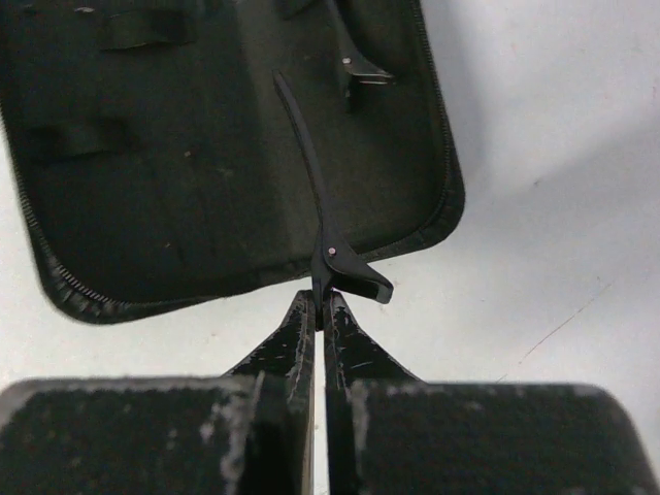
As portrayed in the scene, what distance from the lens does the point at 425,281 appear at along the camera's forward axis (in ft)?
0.73

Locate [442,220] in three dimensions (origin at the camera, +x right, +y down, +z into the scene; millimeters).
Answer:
(51, -12, 203)

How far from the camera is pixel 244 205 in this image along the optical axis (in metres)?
0.21

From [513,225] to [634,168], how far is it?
73 millimetres

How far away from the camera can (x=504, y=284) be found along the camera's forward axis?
227 millimetres

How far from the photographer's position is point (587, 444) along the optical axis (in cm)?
3.2

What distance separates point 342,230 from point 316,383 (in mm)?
138

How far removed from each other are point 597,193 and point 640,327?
0.07 meters

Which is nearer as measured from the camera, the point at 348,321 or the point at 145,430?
the point at 145,430

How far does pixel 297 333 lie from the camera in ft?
0.33

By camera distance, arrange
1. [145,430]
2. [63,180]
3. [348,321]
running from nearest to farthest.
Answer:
[145,430] → [348,321] → [63,180]

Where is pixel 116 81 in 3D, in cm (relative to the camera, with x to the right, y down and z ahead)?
(-9.7, -7.5, 19.8)

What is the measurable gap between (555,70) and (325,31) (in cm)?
12.3

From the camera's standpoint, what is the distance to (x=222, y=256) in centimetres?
20.7

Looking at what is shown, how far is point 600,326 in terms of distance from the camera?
230 millimetres

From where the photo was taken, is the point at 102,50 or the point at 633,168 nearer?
the point at 102,50

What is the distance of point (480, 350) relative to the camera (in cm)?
22.5
